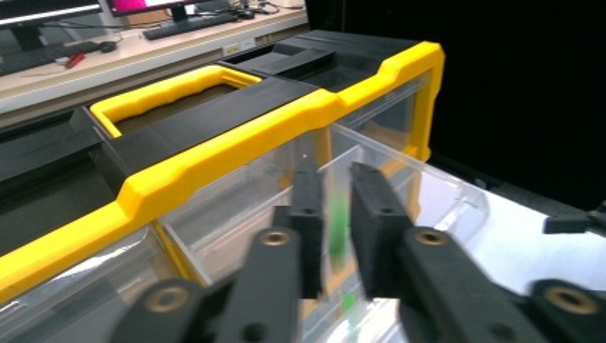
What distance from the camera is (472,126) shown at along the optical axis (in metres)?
1.033

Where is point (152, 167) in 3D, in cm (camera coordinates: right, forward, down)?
(-7.1, 14.5, -0.2)

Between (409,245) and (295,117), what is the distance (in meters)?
0.123

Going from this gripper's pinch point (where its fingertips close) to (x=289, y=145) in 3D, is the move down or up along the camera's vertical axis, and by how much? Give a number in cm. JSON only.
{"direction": "up", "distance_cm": 2.6}

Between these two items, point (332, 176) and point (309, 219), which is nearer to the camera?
point (309, 219)

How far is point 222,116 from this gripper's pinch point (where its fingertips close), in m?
0.099

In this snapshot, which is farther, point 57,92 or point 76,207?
point 57,92

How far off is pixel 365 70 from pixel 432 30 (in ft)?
2.979

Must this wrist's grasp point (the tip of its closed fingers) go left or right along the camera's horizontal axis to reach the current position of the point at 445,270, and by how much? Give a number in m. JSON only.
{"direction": "right", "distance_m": 0.018}

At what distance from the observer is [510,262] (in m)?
0.434

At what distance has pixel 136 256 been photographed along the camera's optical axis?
5.79 inches

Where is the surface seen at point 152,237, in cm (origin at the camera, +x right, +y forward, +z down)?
(-7.3, 14.9, 3.2)

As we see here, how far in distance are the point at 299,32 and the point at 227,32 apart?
367 mm

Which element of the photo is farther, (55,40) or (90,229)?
(55,40)

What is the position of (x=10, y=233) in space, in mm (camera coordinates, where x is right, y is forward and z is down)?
(-128, 134, 27)

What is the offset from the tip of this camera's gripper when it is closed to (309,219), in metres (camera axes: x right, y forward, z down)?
(-0.008, -0.033, 0.005)

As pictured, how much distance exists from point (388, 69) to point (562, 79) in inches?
32.17

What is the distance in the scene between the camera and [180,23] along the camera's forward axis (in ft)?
4.566

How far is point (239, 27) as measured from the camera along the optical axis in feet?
4.268

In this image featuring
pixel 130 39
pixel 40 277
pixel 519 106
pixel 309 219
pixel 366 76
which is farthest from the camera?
pixel 130 39

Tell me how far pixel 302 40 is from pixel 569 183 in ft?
3.170

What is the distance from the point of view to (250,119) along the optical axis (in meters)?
0.176

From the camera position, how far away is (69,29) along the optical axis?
4.703 feet

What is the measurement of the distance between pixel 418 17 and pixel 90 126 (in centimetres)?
107.1

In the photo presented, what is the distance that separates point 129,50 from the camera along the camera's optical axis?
1.161 meters

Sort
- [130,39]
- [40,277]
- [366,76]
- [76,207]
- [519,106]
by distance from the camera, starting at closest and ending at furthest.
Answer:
[40,277]
[76,207]
[366,76]
[519,106]
[130,39]

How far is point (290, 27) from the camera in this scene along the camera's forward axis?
1442 millimetres
